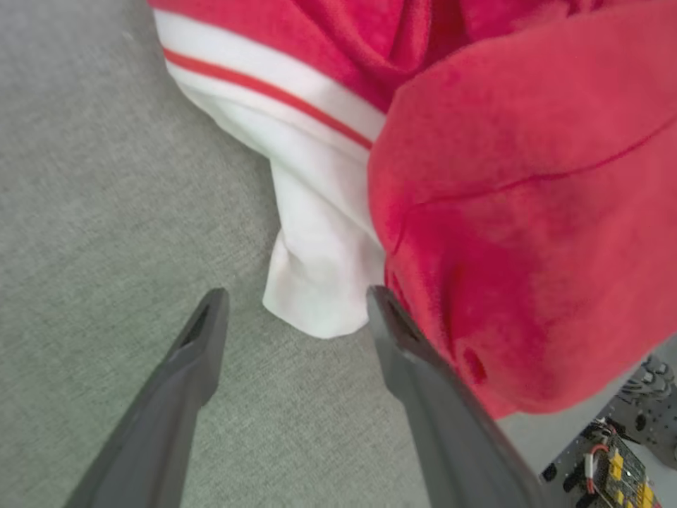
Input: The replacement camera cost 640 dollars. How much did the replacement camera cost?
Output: The replacement camera cost 640 dollars.
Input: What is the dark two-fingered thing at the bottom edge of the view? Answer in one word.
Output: Gripper
Input: For this image, determine the depth of point (424, 217). Use m. Just the number.
Output: 0.115
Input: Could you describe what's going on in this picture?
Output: Two dark gripper fingers reach in from the bottom over a grey surface. Between and beyond them lies a bunched-up soft red item with a white part and a red stripe. Some electronics and perforated metal parts show in the lower right corner.
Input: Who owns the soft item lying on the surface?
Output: Can't tell from the photo.
Input: I need to know if the point at (319, 282) is closer than 0.08 m to the camera. (yes/no)
Output: No.
